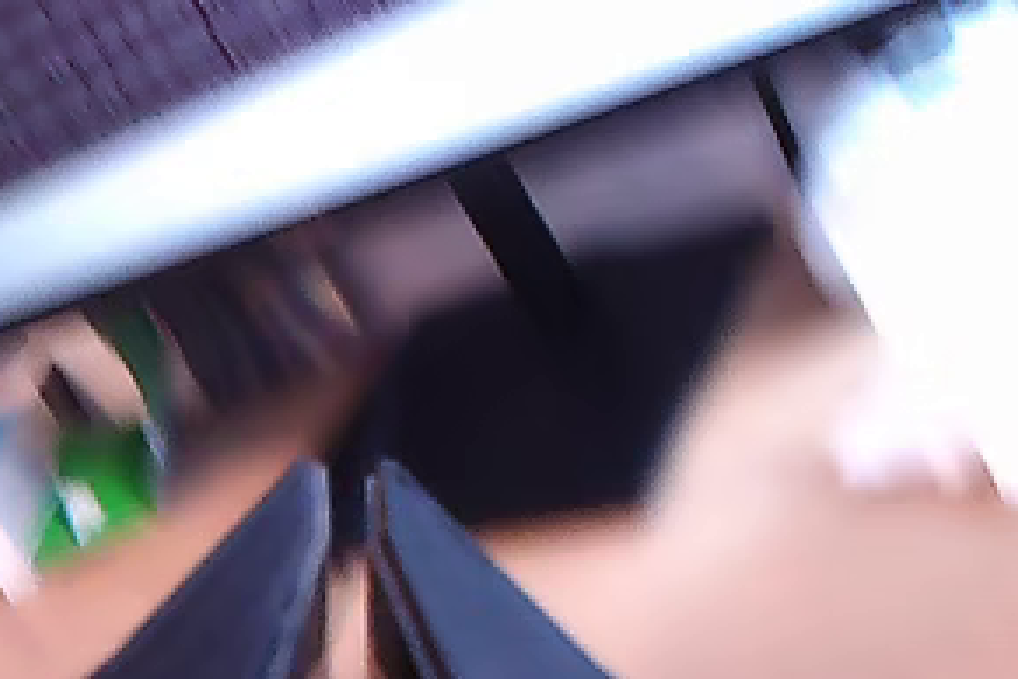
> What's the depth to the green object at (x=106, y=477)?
The camera is 76.8 cm from the green object at (x=106, y=477).
